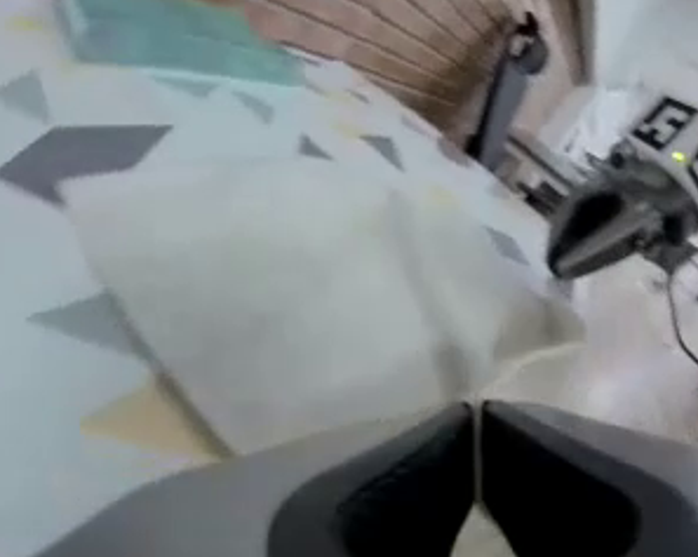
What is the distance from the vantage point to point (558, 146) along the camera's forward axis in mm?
2397

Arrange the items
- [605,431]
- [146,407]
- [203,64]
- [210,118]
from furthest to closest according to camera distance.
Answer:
[203,64] → [210,118] → [146,407] → [605,431]

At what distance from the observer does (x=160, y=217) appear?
177mm

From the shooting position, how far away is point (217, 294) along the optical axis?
0.529ft

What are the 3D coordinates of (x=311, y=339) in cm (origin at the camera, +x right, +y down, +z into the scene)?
(-1.7, 2.8, 16.5)

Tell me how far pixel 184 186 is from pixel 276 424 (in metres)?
0.142

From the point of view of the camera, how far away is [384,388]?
160 millimetres

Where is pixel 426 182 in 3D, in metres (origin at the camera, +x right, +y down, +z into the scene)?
(0.084, -0.108, 0.379)

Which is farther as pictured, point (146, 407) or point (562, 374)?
point (562, 374)

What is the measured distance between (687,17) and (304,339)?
3.267m

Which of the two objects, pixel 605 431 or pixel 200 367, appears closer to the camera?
pixel 605 431

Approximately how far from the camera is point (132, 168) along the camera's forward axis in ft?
0.628

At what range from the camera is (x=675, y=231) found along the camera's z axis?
207mm

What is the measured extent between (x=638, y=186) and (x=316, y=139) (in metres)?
0.303

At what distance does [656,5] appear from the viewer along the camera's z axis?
1472 millimetres

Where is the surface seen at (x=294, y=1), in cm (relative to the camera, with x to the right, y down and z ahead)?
(-11.1, -42.4, 47.1)

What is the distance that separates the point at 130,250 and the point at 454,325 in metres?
0.178

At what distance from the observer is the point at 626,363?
1.847 metres

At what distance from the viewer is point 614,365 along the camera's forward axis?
1.785 m

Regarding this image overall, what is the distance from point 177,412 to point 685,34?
3265 mm

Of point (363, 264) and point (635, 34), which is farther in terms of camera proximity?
point (635, 34)

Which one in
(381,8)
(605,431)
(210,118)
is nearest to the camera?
(605,431)

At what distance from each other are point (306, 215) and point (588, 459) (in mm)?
205
